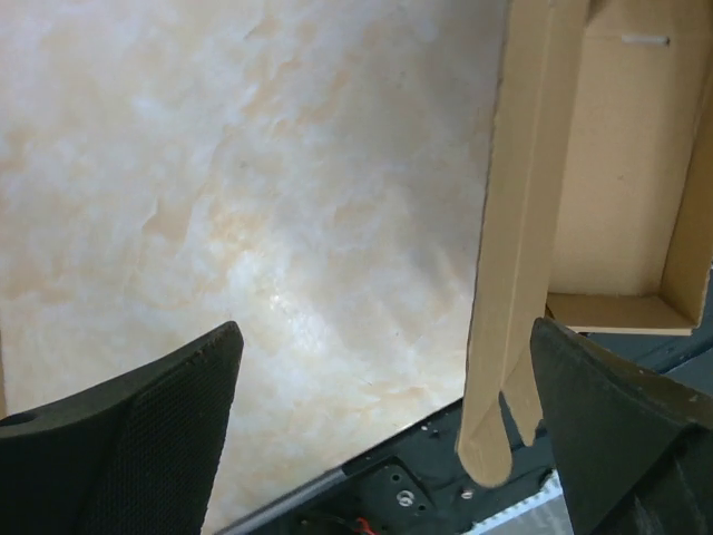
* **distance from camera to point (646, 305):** 13in
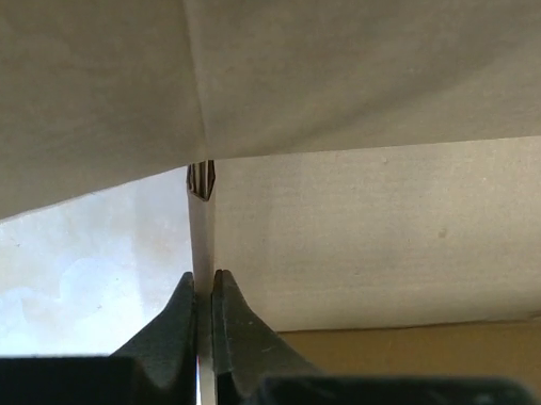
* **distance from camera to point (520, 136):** 7in
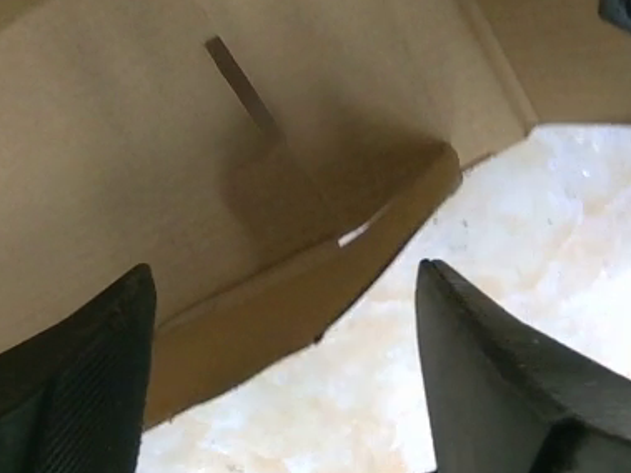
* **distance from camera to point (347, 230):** 8in
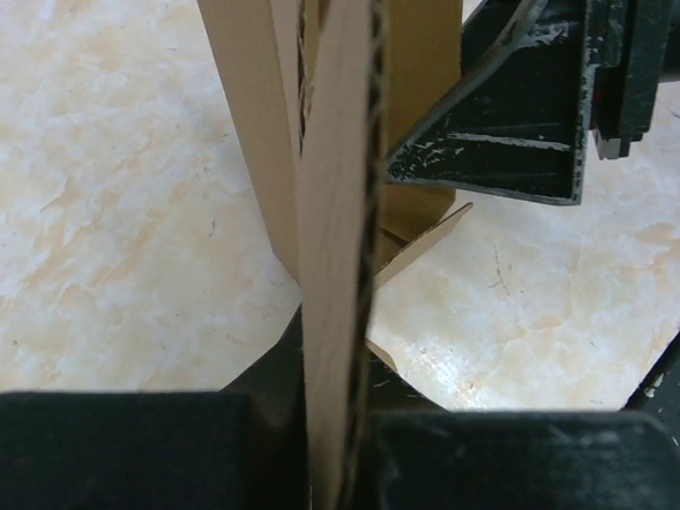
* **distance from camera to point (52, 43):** 13in
